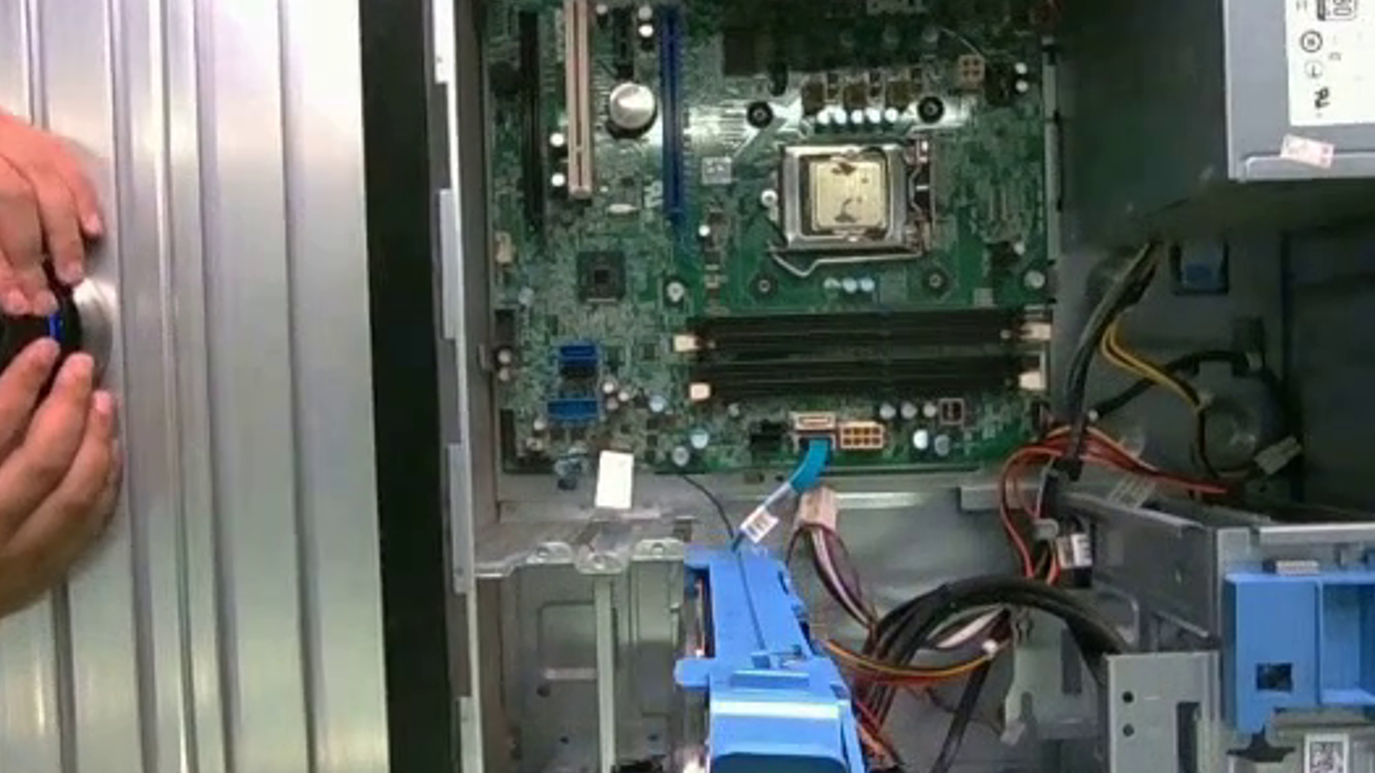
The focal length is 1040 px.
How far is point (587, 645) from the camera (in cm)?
47.9
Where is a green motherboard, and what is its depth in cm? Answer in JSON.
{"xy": [768, 179], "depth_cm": 45.6}
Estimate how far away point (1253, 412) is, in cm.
45.6
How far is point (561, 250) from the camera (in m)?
0.459
